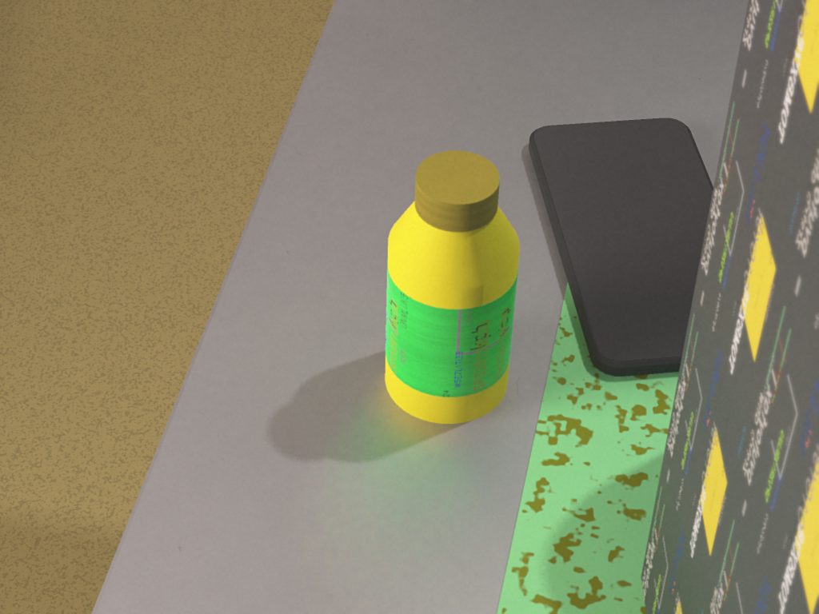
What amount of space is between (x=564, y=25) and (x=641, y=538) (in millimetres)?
324

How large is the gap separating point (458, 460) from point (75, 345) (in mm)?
1351

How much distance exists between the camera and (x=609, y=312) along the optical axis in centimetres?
71.9

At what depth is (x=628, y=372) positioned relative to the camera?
0.70 metres

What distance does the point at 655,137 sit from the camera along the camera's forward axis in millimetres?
802

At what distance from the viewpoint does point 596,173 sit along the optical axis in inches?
30.80

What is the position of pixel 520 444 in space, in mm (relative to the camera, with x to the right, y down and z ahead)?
(42, 52, 678)

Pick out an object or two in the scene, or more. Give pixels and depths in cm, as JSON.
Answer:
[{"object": "phone", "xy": [627, 233], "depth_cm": 75.4}]

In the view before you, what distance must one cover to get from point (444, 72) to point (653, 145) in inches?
4.44

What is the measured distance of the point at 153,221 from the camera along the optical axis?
2.12m

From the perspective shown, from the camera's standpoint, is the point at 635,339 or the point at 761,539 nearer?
the point at 761,539

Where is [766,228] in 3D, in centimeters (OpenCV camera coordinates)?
(8.9, -2.0, 44.2)

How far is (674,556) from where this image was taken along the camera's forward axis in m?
0.57

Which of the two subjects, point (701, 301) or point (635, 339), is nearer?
point (701, 301)

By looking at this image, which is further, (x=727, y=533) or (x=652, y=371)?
(x=652, y=371)

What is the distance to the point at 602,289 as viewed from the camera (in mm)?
729

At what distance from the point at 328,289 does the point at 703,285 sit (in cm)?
24.8

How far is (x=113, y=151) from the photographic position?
7.257 feet
